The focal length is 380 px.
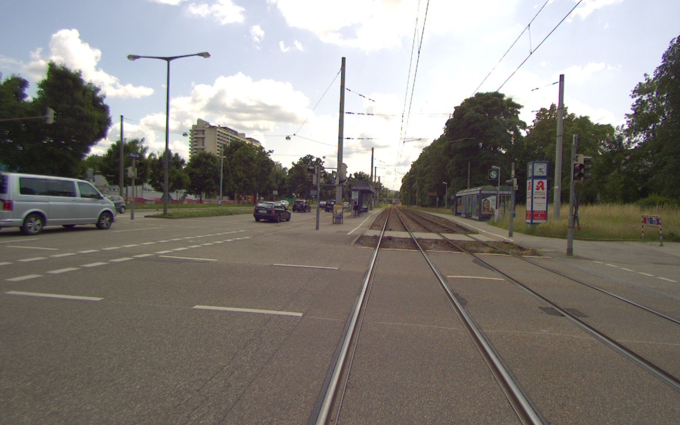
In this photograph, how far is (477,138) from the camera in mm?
59088

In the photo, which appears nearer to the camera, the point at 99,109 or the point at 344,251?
the point at 344,251

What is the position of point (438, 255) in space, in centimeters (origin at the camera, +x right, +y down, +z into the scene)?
(281, 117, 1072)

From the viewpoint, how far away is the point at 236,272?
24.0 feet

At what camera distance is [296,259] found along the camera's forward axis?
29.3 feet

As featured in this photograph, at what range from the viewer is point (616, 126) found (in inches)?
2149

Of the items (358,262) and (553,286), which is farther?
(358,262)

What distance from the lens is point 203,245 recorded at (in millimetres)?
10937

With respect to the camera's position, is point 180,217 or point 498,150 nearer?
point 180,217

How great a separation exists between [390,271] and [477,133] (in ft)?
197

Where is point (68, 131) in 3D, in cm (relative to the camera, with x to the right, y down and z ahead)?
(-2225, -639, 3081)

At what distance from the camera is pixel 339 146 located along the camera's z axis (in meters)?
25.1

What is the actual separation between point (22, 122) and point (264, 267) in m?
32.9

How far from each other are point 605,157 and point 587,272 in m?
57.1

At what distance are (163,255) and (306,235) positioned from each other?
690 cm

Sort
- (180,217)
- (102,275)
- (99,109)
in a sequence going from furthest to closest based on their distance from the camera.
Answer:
(99,109), (180,217), (102,275)

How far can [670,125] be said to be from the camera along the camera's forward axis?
3523 cm

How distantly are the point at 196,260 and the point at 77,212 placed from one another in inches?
355

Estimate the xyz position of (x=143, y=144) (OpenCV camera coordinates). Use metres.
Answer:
(-23.14, -7.69, 44.22)

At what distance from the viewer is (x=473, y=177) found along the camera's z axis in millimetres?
60297

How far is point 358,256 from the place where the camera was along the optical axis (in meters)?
9.84

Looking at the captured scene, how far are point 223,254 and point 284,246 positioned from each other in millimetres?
2186

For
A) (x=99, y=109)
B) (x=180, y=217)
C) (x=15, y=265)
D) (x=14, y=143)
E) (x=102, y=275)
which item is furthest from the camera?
(x=99, y=109)
